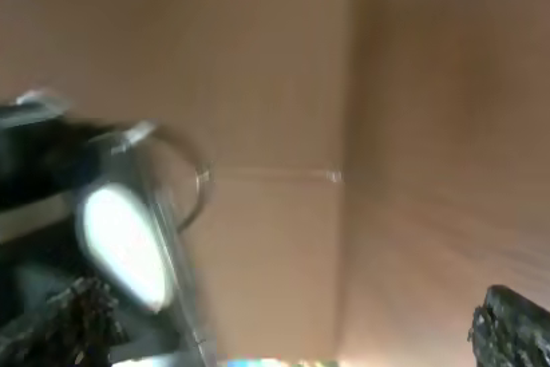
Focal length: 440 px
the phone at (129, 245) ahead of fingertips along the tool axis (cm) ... 6.5
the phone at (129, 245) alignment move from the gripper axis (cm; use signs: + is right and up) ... -6.6, -3.5
